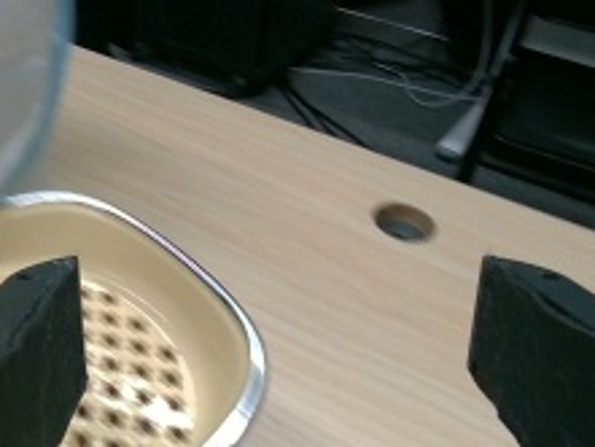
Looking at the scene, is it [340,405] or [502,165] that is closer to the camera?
[340,405]

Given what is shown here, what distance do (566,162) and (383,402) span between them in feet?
2.926

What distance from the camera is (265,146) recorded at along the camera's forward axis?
534mm

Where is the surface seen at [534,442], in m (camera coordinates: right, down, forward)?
(0.033, 0.031, 0.086)

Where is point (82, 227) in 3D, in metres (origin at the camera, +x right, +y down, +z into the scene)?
(-0.089, 0.002, 0.233)

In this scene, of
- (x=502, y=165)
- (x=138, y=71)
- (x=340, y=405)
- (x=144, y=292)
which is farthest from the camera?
(x=502, y=165)

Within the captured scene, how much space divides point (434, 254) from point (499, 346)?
14.16 inches

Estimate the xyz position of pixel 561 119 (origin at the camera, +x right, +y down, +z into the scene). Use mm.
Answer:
(482, -189, 1157)

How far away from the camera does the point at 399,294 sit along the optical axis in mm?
407

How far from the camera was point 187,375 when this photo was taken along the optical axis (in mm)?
209

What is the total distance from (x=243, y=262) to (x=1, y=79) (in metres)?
0.201

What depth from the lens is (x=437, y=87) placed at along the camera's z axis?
2.174 meters

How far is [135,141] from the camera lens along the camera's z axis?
20.18 inches

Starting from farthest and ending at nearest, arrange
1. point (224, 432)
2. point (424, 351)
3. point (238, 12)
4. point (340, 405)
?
point (238, 12) > point (424, 351) > point (340, 405) > point (224, 432)

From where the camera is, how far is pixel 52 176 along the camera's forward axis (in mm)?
455

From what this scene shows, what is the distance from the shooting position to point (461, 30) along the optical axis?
7.080ft

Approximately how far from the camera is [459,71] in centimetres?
223.6

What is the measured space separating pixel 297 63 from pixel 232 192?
176.6 centimetres

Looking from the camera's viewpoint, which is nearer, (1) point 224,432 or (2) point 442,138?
(1) point 224,432

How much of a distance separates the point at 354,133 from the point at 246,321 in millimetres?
1687

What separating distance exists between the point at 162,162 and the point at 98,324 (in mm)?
289

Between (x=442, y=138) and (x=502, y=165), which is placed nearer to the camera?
(x=502, y=165)

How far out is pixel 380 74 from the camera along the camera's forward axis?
87.17 inches
